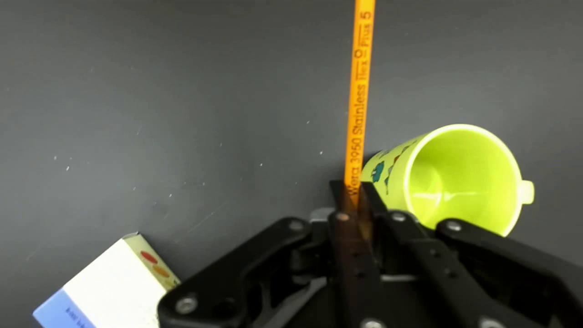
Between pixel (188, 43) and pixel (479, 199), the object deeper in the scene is pixel (188, 43).
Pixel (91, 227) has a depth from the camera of 27.5cm.
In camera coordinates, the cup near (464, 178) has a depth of 26.0cm.
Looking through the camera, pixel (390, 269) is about 12.6cm away.
